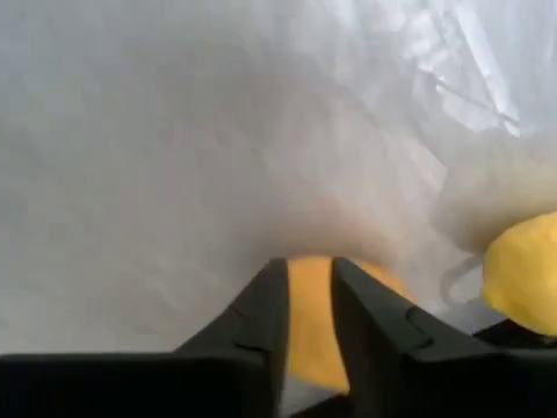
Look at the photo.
Quick check: how far is the point at [234, 224] from the point at [533, 195]? I need it in meters. Answer in JSON.

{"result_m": 0.139}

camera to the point at [26, 287] distance pls
I need it in meters. Answer in JSON.

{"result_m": 0.196}

Checking: how far is the point at [234, 224] from my camera right now? I need it in meters. Answer in JSON.

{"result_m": 0.179}

